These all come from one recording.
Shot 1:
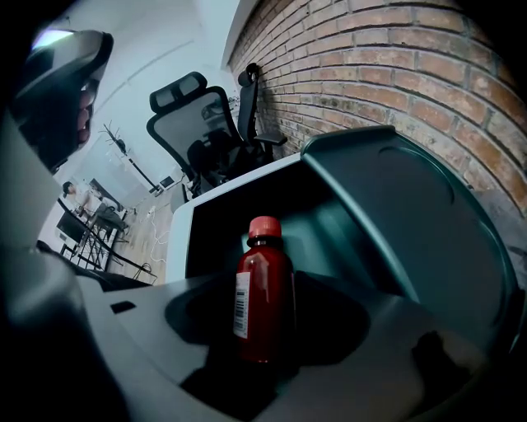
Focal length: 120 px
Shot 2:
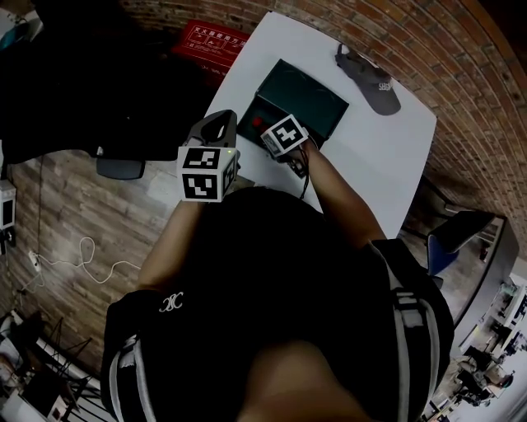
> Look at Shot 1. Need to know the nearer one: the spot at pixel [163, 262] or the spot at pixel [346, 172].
the spot at pixel [346, 172]
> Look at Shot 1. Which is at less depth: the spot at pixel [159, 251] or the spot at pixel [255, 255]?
the spot at pixel [255, 255]
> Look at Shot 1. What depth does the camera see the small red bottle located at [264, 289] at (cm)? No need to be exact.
8 centimeters
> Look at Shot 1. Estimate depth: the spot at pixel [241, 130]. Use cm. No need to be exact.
103 centimeters
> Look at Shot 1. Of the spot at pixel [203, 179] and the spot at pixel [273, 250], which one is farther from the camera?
the spot at pixel [203, 179]
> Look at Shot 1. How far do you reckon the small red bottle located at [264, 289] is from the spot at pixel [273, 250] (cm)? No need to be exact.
3 centimeters
